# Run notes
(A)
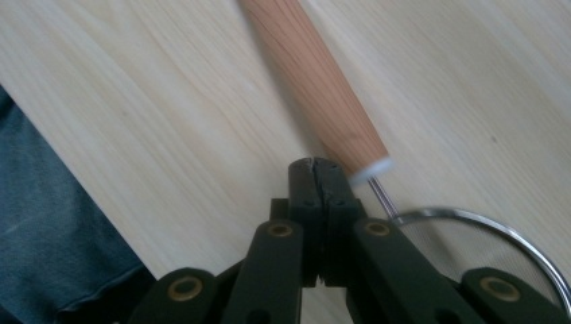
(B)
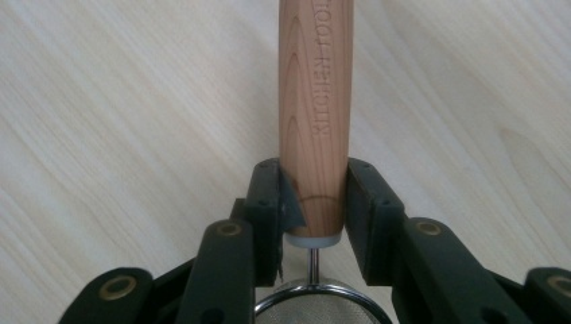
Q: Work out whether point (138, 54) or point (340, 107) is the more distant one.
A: Point (138, 54).
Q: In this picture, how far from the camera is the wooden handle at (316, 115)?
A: 8.7 centimeters.
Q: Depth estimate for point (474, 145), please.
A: 15.2 centimeters.
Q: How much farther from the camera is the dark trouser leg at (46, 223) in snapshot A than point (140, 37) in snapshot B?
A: 4.0 centimeters.
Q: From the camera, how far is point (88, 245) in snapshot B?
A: 13.7 centimeters.
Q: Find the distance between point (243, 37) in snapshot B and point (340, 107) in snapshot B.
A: 8.4 centimeters.
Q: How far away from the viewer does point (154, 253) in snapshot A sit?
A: 14.2 centimeters.
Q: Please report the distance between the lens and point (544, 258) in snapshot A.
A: 13.2 centimeters.
